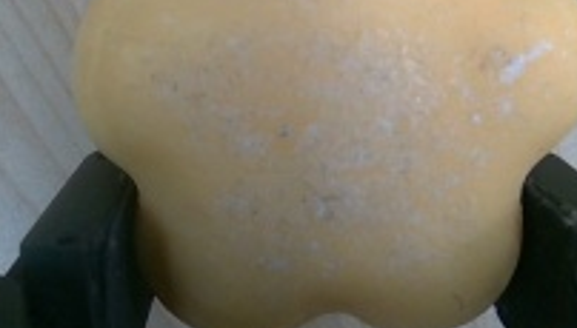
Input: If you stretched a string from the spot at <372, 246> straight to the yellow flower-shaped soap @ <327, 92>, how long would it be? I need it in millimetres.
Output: Approximately 19 mm.
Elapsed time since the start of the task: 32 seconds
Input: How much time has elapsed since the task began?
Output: 32 seconds
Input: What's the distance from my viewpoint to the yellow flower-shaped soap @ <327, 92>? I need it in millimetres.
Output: The yellow flower-shaped soap @ <327, 92> sits about 68 mm away.
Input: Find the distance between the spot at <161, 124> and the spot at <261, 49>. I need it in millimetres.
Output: 14 mm
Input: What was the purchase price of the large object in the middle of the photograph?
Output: The photograph cannot show that.
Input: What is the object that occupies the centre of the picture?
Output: It is a smooth, yellow object with rounded lobes and whitish marks on its surface.
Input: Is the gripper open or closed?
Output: Open, with its jaws apart.
